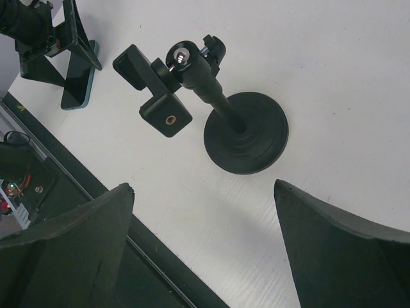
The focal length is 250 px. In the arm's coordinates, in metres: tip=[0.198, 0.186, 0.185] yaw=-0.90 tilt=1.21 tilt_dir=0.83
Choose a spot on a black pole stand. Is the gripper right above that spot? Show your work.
Black pole stand: pixel (247, 141)
Spot straight below the gripper: (260, 210)
Error right in the picture ≈ -0.007 m
Error up in the picture ≈ 0.083 m
Picture right, in the arm's axes = (cos(yaw), sin(yaw)) = (cos(-0.90), sin(-0.90)) = (0.622, -0.783)
Picture up, in the arm's axes = (-sin(yaw), cos(yaw)) = (0.783, 0.622)
Move = error right × picture right + error up × picture up = -0.007 × (0.622, -0.783) + 0.083 × (0.783, 0.622) = (0.061, 0.057) m
Target = tip + move = (0.198, 0.186) + (0.061, 0.057) = (0.259, 0.243) m
Length of the move = √(0.061² + 0.057²) = 0.083 m
Lined up (within 0.02 m)? 0.083 ≥ 0.02, so no
